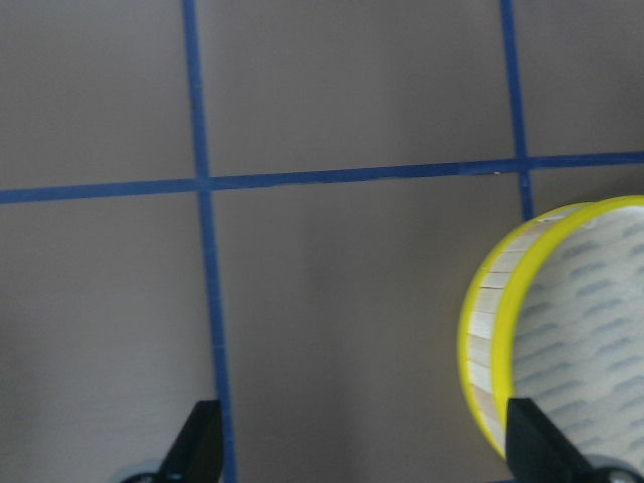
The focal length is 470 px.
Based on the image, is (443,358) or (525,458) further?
(443,358)

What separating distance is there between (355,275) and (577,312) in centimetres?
15.7

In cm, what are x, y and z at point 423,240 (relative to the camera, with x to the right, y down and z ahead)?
(7.2, 0.0, 34.8)

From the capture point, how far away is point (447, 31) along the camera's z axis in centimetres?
36.6

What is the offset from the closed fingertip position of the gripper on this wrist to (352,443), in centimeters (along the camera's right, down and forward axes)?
(0.7, 8.6, 17.0)

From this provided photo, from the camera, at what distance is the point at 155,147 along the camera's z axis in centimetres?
33.5

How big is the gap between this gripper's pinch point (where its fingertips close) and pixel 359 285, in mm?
183

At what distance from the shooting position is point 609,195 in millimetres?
368

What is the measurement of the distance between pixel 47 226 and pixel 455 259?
0.960 feet

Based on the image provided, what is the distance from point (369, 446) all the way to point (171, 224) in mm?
212

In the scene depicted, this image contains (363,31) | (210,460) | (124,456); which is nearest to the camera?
(210,460)

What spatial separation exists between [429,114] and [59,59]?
0.897 feet

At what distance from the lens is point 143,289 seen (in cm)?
32.6

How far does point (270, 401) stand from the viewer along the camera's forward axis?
1.075 ft

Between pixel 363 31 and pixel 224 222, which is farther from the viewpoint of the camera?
pixel 363 31

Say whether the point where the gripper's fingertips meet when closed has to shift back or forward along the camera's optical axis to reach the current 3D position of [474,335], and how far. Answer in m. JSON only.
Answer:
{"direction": "forward", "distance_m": 0.143}

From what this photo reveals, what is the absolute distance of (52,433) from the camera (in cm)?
31.2

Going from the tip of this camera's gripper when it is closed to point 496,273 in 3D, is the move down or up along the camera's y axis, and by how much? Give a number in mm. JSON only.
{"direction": "up", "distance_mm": 37}

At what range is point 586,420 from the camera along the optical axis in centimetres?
31.4

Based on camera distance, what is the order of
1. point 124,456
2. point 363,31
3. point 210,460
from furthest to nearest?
1. point 363,31
2. point 124,456
3. point 210,460

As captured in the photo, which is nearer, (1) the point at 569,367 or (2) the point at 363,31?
(1) the point at 569,367

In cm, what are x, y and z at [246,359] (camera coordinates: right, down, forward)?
(-5.7, 8.4, 32.9)

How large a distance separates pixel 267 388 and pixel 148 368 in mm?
83

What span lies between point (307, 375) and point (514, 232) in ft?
0.60

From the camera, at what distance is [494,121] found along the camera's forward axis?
363 mm

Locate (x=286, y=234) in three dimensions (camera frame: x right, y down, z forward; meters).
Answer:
(-0.029, -0.004, 0.339)

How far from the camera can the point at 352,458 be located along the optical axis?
0.33 metres
